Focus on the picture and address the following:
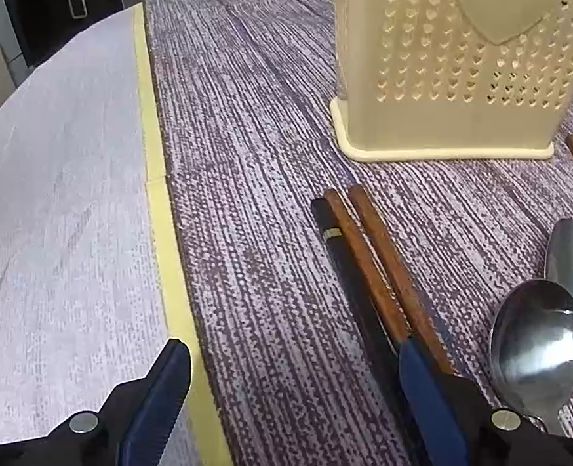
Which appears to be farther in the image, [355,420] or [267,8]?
[267,8]

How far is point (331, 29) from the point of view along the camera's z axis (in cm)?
31.2

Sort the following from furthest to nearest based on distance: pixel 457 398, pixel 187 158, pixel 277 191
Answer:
pixel 187 158 > pixel 277 191 > pixel 457 398

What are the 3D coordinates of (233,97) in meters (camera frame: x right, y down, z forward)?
(-0.034, -0.086, 0.246)

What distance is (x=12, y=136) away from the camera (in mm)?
247

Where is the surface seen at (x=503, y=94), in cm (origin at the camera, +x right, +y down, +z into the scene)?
(10.5, -6.8, 16.8)

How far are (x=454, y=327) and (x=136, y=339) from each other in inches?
4.74

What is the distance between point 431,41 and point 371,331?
0.12 meters

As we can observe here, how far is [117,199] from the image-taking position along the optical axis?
0.19 metres

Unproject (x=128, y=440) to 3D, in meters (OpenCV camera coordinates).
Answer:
(-0.032, 0.041, 0.068)

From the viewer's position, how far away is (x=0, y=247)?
0.18 m

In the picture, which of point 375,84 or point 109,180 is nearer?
point 375,84

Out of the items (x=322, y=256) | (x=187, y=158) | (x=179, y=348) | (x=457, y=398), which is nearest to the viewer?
(x=457, y=398)

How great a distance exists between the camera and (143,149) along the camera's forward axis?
0.714 ft

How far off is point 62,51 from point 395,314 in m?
0.40

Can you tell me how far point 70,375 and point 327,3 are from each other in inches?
15.29

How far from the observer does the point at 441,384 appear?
83 millimetres

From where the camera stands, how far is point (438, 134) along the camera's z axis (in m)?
0.19

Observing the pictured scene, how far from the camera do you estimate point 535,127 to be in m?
0.18

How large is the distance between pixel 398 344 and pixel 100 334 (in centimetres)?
11.3

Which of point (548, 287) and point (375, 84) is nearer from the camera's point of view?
point (548, 287)

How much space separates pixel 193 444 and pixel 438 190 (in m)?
0.15

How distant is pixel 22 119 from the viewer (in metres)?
0.26
